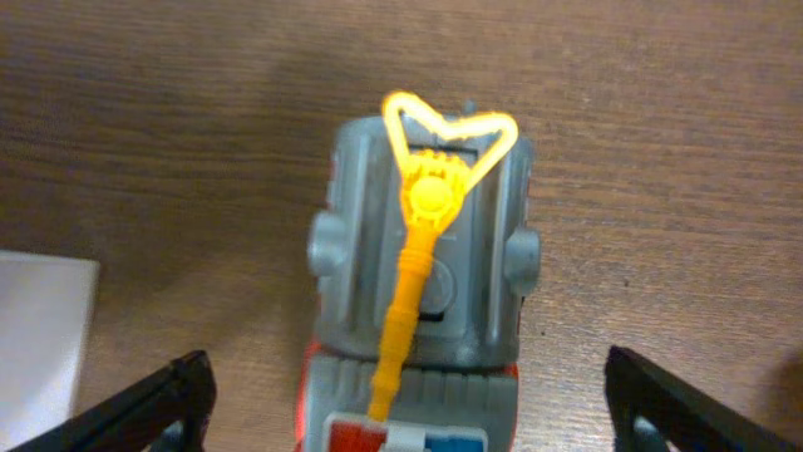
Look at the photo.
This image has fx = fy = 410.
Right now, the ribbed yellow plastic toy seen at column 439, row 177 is 0.05 m from the gripper tips.
